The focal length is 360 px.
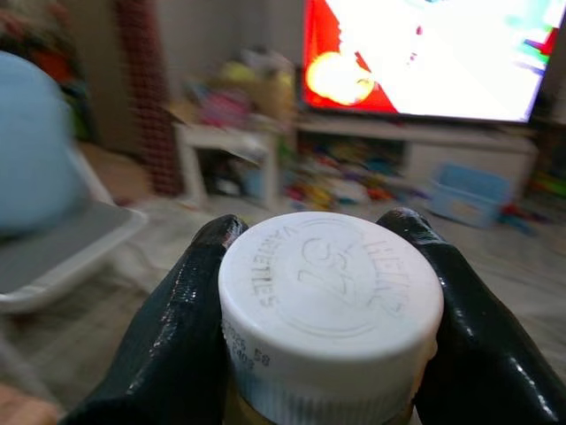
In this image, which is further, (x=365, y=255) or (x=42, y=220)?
(x=42, y=220)

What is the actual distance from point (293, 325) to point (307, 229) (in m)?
0.021

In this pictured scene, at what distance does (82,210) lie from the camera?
3.229ft

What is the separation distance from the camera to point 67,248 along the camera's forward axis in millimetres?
846

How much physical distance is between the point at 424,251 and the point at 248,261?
0.110ft

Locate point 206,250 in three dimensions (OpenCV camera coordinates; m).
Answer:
(-0.015, 0.008, 0.071)

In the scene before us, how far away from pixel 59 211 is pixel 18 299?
0.859 feet

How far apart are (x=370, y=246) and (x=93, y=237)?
938 mm

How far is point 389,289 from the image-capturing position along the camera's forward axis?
0.060m

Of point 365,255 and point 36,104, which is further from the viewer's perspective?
point 36,104

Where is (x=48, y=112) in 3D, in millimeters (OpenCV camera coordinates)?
(-615, -250, 930)

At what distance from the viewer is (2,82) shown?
87.1 cm

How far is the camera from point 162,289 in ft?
0.211

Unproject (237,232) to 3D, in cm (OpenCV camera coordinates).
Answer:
(-1.0, 0.5, 7.6)

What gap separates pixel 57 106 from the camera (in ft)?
3.130

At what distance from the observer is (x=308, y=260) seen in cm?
6.4

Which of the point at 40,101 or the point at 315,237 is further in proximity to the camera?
the point at 40,101

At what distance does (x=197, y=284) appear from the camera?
6.3 cm

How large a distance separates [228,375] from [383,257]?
0.035 meters

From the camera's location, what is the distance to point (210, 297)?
63 millimetres
